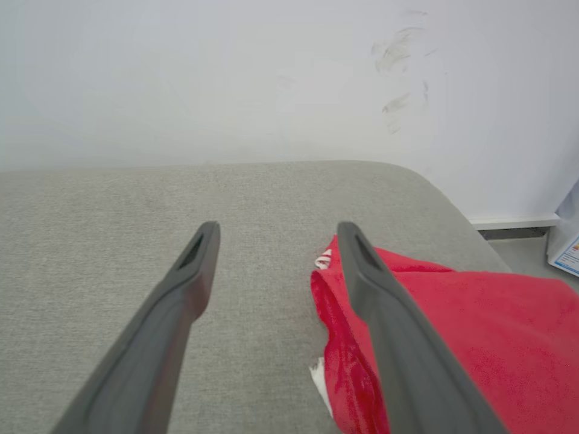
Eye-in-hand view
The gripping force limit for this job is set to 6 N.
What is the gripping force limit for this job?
6 N
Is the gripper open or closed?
The gripper is open, with a clear gap between its two fingers.
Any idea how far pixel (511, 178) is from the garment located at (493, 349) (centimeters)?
66.6 centimeters
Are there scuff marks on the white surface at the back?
Yes, there are some dark smudges on its upper right part.
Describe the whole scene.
A piece of red fabric with some white parts lies on a grey surface, towards the lower right. Two grey gripper fingers reach in from the bottom, and a white wall-like surface with a few smudges stands behind.
